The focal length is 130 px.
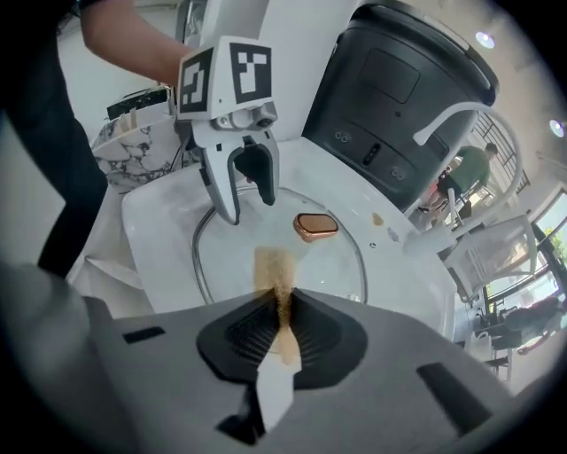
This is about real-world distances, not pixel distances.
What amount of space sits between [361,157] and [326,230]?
1.302ft

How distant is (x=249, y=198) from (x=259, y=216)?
47mm

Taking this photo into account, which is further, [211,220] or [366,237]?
[366,237]

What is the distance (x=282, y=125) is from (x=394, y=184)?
436 mm

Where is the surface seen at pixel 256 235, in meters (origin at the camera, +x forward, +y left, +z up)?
(0.228, 0.051, -0.023)

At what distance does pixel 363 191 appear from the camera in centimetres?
32.0

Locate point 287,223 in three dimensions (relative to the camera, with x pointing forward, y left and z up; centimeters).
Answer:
(27.1, -0.3, -0.1)

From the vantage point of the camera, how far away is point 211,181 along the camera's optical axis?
0.13 metres

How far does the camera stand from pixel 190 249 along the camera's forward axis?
156mm

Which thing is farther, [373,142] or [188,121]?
[373,142]

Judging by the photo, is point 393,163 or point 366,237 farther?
point 393,163

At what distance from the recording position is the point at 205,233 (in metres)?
0.18

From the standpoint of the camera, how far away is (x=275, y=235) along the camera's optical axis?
24.3 centimetres

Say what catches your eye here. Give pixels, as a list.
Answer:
- tan sponge (275, 265)

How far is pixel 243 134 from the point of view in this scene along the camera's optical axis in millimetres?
134

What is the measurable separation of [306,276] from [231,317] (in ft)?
0.58

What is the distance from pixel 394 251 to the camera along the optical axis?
25.8 cm

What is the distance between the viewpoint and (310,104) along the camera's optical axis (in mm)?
330
